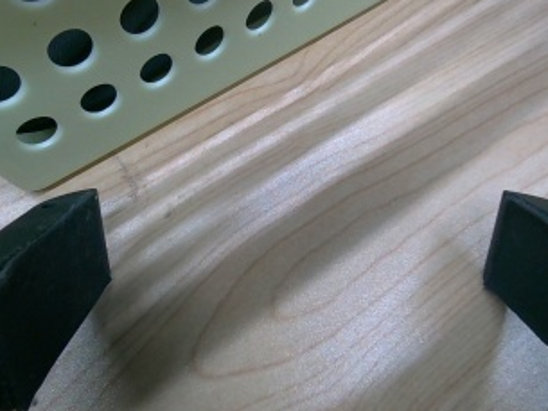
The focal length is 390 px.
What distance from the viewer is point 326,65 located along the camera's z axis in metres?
0.12

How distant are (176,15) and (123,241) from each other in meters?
0.06

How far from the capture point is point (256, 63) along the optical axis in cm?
11.8

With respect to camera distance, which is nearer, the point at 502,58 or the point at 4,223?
the point at 4,223

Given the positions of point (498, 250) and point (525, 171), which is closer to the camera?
point (498, 250)

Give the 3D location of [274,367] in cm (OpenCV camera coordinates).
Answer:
(0.0, 3.8, 9.2)

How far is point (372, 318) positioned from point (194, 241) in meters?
0.05

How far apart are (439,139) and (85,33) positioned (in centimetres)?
9.6

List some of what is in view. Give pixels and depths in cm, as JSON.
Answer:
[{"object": "basket wall", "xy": [76, 153], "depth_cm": 10.1}]

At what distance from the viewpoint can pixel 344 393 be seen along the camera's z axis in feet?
0.30

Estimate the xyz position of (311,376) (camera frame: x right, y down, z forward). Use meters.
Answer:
(0.009, 0.040, 0.092)

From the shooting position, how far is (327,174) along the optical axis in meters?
0.11

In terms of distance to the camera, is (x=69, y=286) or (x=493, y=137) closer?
(x=69, y=286)

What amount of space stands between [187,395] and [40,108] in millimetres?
73

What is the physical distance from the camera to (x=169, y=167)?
0.11 m

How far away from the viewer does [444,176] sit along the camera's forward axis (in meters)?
0.11

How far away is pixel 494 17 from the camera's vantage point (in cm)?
13.4

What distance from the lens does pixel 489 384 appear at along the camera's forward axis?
9.2 centimetres
